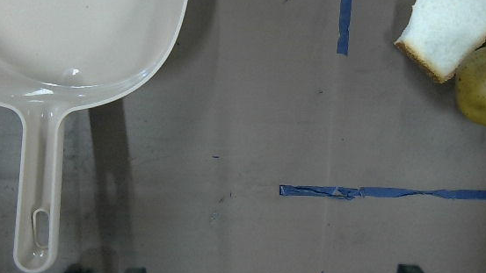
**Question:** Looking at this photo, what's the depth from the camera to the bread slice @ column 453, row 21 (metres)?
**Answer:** 0.365 metres

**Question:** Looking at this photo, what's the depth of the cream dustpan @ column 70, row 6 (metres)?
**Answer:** 0.372 metres

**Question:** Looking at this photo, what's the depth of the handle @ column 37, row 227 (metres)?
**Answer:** 0.324 metres

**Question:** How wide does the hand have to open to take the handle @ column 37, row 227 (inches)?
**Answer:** 1.2 inches

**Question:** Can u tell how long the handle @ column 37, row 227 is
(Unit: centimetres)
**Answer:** 13.6 centimetres

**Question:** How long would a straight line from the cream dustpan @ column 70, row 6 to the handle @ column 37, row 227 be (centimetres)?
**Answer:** 19.7 centimetres

